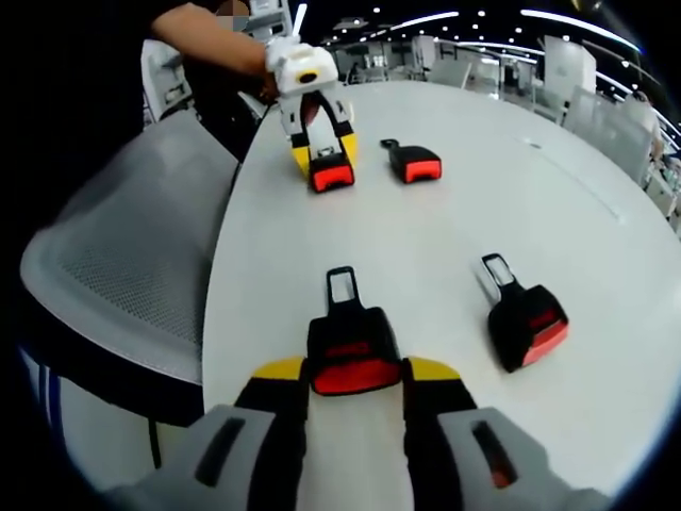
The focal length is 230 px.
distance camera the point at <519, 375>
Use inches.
3.9 in.

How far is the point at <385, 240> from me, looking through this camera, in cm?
19.3 cm.

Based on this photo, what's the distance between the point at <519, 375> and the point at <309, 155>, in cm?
31.7 cm.

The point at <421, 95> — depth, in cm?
71.2 cm.

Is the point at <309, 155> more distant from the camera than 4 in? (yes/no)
Yes.

